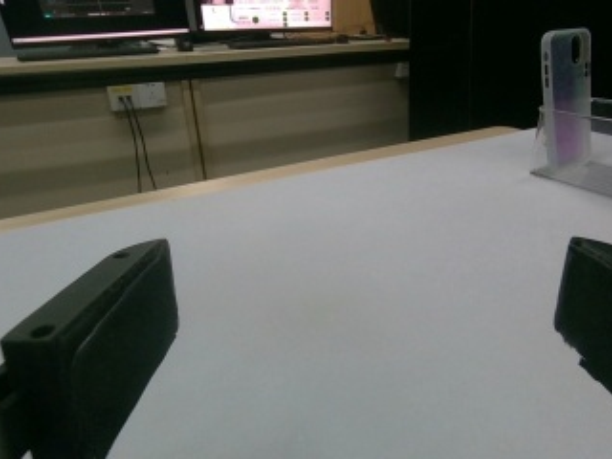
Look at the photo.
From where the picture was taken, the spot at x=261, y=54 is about 1149 millimeters away.
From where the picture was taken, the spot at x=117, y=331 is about 71 millimeters away.
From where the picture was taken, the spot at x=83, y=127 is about 1317 millimeters away.
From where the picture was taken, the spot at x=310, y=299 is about 270 millimeters away.
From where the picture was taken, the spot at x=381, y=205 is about 394 millimeters away.
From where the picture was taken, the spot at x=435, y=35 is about 1355 millimeters away.
